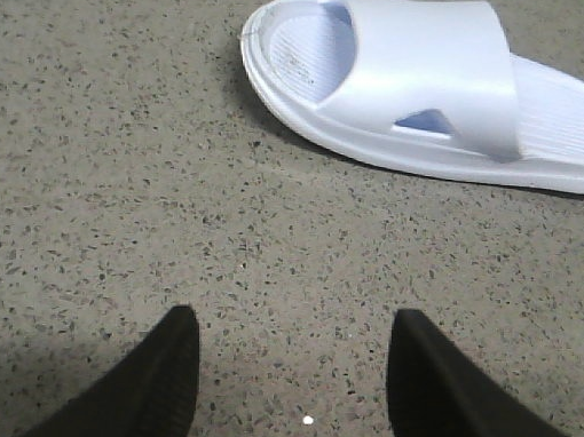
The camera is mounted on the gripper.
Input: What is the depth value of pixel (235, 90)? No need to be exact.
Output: That's 28 cm.
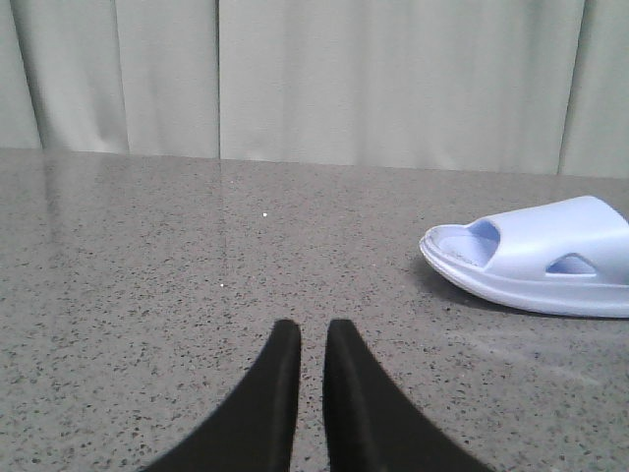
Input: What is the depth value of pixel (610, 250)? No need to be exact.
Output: That's 30 cm.
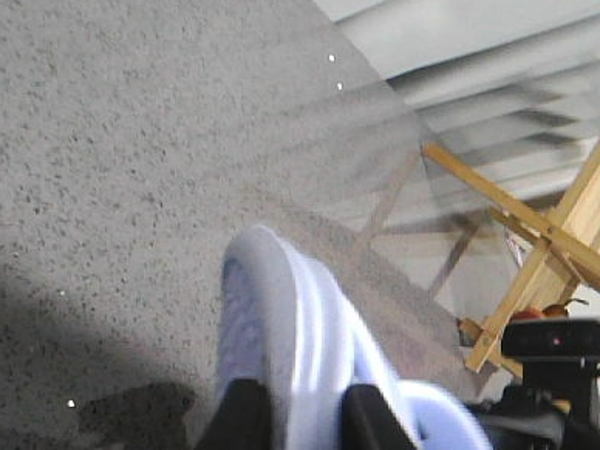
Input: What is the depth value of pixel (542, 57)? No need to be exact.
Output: That's 92 cm.
